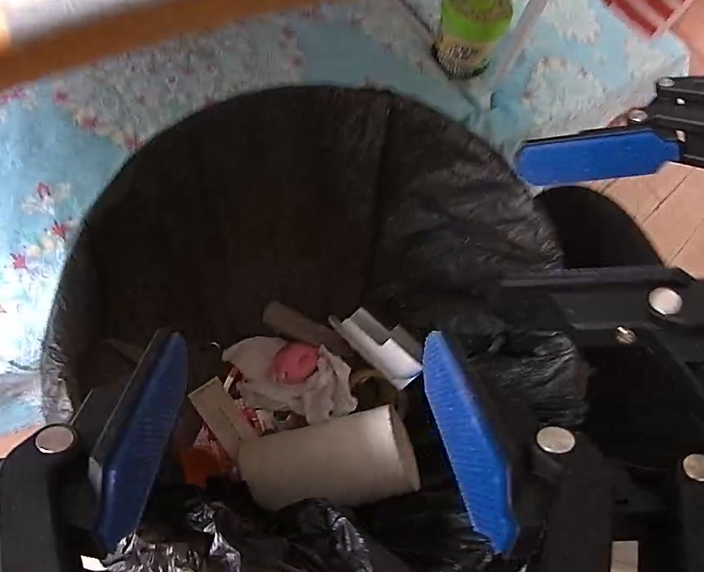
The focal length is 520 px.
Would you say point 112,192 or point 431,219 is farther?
point 431,219

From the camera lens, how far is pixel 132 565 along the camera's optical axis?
0.498 feet

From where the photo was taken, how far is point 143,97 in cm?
36.5

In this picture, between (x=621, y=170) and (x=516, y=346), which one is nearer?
(x=621, y=170)

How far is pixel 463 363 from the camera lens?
0.10 m

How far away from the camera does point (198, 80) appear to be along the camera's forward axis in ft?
1.26

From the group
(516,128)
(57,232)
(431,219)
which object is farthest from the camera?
(516,128)

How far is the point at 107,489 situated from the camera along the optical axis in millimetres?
71

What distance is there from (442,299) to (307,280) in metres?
0.08

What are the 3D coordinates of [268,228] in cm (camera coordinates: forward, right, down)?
(27.0, -4.4, -3.0)

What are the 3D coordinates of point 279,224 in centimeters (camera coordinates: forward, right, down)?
(27.1, -3.8, -3.3)

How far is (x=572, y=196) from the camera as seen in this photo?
46.2 centimetres

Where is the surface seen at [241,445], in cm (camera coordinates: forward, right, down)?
(30.9, -6.7, 10.1)

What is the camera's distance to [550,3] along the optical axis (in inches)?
24.60

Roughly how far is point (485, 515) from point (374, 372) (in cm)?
25.2

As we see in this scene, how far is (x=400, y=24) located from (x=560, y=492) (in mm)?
530

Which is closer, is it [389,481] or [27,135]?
[389,481]

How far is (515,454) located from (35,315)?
33.1cm

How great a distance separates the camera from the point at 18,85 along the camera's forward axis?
3.26 inches

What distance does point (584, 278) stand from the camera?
12.3 cm

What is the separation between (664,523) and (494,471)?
1.19 inches

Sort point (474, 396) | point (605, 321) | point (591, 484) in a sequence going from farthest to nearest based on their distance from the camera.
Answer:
point (605, 321) > point (474, 396) > point (591, 484)

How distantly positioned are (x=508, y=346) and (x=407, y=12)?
0.42 meters
